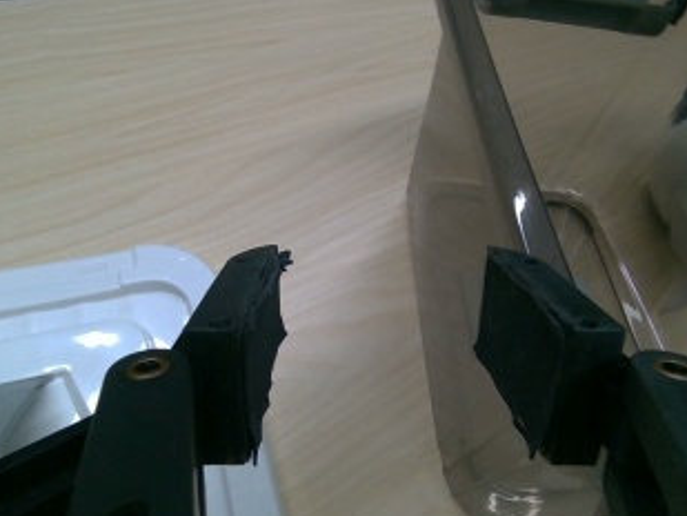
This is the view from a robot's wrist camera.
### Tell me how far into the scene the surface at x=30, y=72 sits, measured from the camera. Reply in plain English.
31.5 cm or so.

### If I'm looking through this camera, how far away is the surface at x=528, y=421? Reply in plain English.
It's 7.9 cm away.

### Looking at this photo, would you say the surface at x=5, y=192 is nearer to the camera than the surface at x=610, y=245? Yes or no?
Yes.

